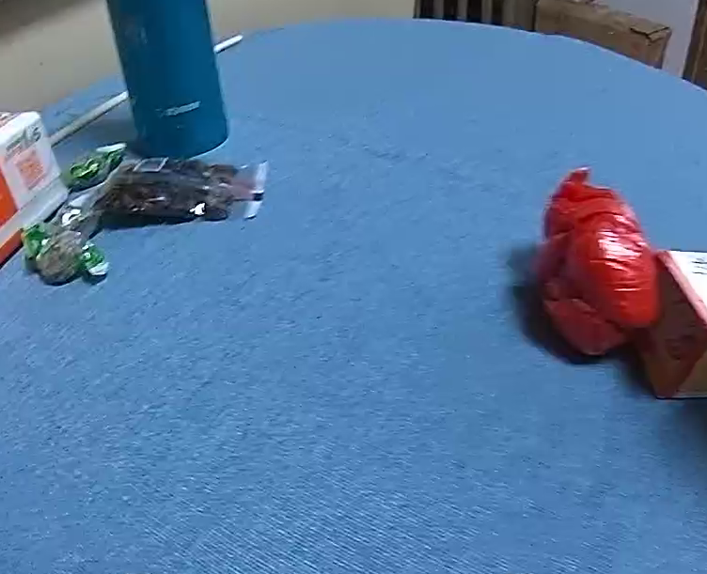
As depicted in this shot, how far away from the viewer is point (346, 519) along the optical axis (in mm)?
178

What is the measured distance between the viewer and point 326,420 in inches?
8.26

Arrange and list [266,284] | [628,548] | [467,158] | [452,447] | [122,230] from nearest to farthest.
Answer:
[628,548], [452,447], [266,284], [122,230], [467,158]

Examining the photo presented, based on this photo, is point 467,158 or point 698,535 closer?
point 698,535

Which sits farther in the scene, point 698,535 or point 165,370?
point 165,370

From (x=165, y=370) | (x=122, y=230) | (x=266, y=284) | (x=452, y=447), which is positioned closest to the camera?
(x=452, y=447)

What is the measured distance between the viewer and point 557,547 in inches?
6.61

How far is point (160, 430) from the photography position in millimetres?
208

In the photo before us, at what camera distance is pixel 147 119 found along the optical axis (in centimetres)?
36.9

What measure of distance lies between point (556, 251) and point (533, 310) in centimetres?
3.3

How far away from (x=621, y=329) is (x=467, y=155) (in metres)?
0.188

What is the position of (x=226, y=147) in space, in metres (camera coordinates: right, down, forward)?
(-0.086, -0.101, 0.392)

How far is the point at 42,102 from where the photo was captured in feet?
1.700

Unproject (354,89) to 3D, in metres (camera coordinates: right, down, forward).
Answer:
(0.003, -0.169, 0.470)

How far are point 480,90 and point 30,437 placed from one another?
427 mm

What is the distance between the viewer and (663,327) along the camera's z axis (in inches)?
8.40

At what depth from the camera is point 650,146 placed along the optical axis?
410mm

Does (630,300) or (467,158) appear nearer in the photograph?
(630,300)

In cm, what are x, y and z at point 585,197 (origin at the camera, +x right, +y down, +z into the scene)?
(10.2, -4.4, 24.2)

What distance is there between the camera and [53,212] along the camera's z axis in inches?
13.10

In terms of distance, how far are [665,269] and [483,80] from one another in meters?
0.335

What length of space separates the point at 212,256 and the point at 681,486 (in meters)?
0.240

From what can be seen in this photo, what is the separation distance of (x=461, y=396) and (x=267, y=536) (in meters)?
0.092
